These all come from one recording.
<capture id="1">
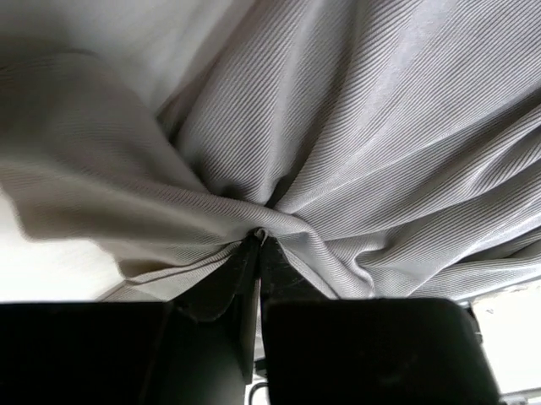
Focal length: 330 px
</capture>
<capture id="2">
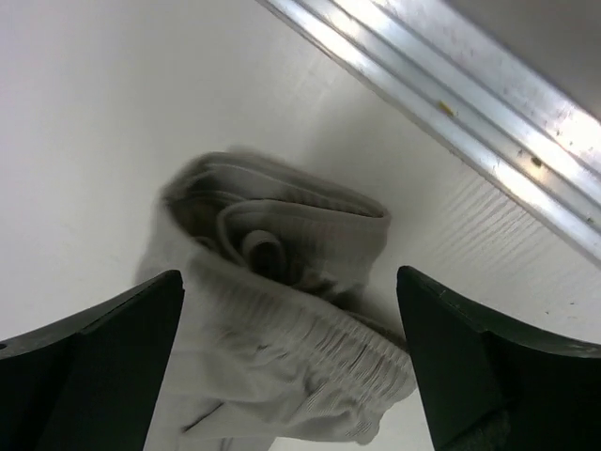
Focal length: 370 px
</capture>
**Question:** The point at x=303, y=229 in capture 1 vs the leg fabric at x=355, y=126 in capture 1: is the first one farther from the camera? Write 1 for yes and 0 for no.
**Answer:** 1

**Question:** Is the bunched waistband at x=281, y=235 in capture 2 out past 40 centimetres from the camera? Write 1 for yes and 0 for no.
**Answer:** 0

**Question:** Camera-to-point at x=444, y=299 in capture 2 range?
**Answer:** About 10.4 centimetres from the camera.

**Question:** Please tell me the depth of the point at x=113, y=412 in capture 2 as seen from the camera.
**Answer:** That's 9.4 centimetres.

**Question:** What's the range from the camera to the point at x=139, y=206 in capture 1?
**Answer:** It's about 12.5 centimetres away.

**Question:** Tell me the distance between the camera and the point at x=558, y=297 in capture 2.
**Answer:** 18.3 centimetres from the camera.

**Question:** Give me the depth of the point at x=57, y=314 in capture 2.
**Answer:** Its depth is about 29.3 centimetres.

